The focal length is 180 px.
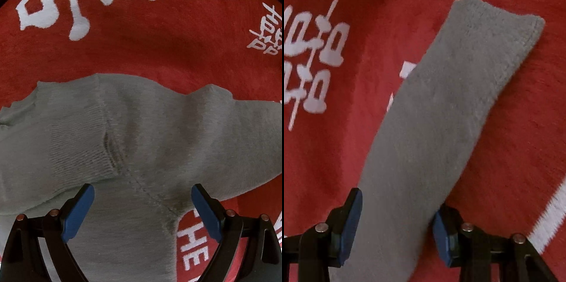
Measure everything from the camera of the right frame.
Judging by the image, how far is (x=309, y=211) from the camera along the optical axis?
0.315m

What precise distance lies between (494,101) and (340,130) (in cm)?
24.8

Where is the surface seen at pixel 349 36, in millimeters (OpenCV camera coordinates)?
(-109, -164, 230)

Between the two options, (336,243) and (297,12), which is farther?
(297,12)

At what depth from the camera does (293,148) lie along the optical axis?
0.256 meters

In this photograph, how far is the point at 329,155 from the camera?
0.288m

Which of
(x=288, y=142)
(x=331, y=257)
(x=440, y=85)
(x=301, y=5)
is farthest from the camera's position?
(x=288, y=142)

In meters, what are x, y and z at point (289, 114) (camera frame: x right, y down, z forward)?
(-0.217, -0.046, 0.235)

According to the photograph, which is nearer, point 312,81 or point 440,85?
point 440,85

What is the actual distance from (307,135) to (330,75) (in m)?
0.110

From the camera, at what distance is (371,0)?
215mm

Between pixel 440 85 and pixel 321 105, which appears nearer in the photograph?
pixel 440 85

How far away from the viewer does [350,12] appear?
0.212 meters

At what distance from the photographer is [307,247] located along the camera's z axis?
0.054 meters

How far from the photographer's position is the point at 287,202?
27.7 cm

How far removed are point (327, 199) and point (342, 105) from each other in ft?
0.655

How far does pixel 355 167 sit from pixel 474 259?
0.236 metres

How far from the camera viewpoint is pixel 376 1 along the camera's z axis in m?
0.217

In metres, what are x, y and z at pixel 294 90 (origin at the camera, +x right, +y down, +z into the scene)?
(-0.200, -0.083, 0.224)

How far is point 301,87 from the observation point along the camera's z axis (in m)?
0.228

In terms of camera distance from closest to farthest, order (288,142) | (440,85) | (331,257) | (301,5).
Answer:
(331,257) < (440,85) < (301,5) < (288,142)

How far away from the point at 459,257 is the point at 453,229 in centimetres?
1.5

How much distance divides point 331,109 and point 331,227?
239 millimetres
